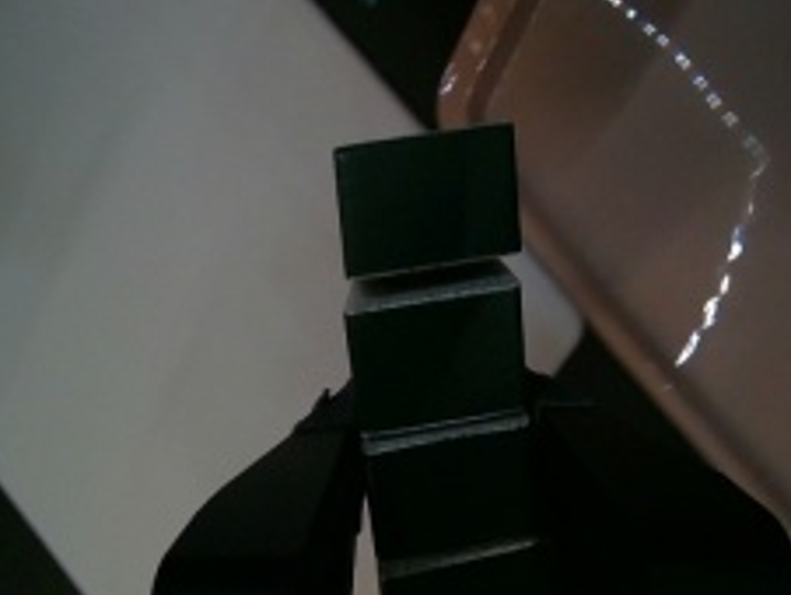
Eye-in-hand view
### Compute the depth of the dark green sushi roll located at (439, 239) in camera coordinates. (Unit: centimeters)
I'd say 10.6 centimeters.

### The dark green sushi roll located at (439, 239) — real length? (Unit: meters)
Roughly 0.034 meters.

